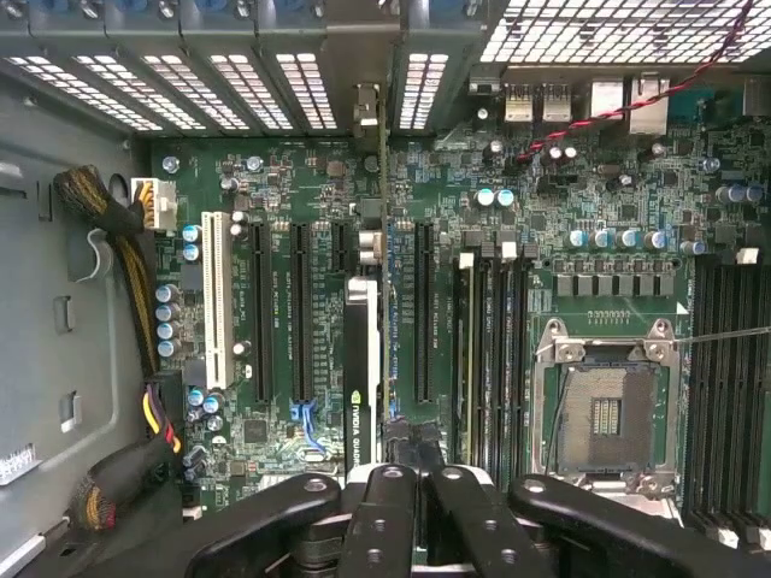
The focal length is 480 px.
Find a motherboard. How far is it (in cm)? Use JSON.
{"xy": [531, 282], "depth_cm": 24.1}
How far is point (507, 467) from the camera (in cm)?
24.5
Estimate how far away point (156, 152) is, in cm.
23.4
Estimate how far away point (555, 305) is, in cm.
24.1
